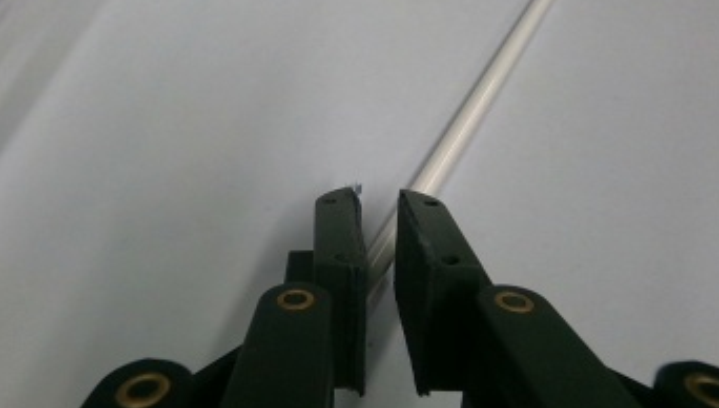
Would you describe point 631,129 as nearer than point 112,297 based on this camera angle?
No

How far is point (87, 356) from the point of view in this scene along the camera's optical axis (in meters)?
0.102

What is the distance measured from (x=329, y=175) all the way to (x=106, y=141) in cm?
6.1

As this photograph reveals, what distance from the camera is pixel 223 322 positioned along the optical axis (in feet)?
0.353

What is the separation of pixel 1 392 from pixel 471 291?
106 millimetres

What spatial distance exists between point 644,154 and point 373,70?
0.081 meters

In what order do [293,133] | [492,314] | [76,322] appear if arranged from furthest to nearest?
[293,133], [76,322], [492,314]

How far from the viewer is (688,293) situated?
4.80 inches

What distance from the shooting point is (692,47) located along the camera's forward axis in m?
0.147

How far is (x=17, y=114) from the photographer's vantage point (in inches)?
4.64

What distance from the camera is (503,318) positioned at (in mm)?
63

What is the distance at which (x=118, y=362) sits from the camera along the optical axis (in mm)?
102

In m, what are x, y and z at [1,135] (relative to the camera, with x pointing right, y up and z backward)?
(-0.096, 0.018, -0.116)

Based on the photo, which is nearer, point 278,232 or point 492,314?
point 492,314

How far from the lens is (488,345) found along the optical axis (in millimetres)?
62

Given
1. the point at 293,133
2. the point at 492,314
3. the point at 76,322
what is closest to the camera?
the point at 492,314

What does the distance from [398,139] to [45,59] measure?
4.05 inches

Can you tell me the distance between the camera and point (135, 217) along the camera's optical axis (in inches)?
4.44

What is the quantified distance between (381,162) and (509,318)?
0.069 metres

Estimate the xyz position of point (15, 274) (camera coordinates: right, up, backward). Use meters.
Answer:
(-0.084, -0.017, -0.106)

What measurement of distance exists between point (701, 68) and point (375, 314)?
13.0 centimetres

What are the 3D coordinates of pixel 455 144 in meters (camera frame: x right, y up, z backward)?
(0.026, 0.017, -0.128)

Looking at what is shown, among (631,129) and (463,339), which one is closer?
(463,339)
